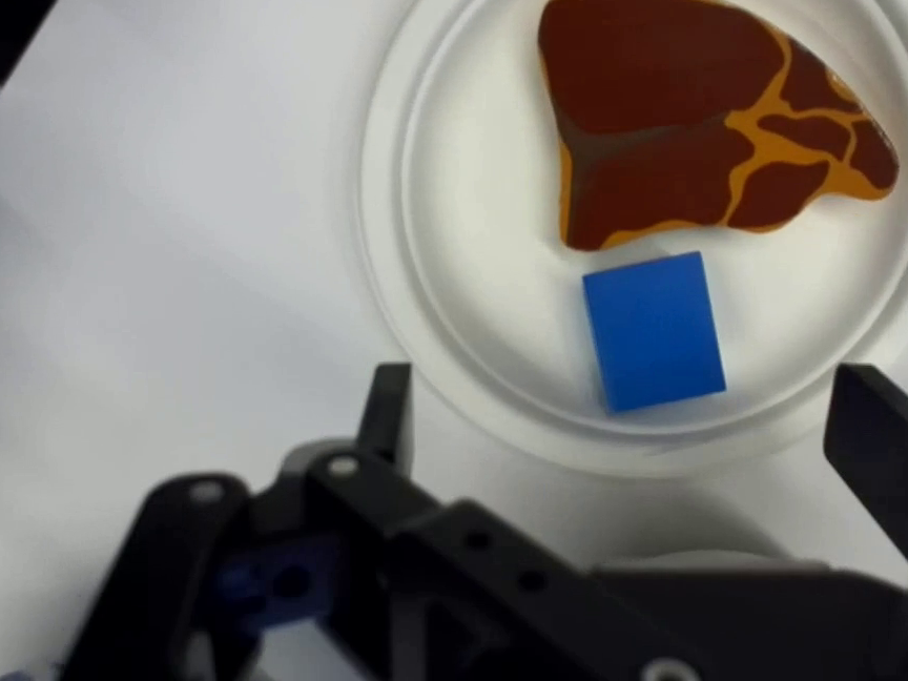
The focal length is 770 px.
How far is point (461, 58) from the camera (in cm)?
20.3
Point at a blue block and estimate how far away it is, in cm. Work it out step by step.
Location: (647, 298)
Edge pixels: (640, 264), (668, 401)
Span in the image = √((668 - 640)² + (401 - 264)²) = 140 px
Physical span ≈ 3.9 cm
Distance from the camera = focal length · physical span / span in the image = 770 · 3.9 / 140 = 21.4 cm
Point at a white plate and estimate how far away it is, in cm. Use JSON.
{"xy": [825, 285], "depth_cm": 21.4}
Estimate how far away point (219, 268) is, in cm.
21.9
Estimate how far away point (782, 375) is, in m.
0.218
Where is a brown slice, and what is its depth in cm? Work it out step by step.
Location: (717, 130)
Edge pixels: (556, 118), (845, 87)
Span in the image = √((845 - 556)² + (118 - 87)²) = 291 px
Physical span ≈ 7.4 cm
Distance from the camera = focal length · physical span / span in the image = 770 · 7.4 / 291 = 19.6 cm
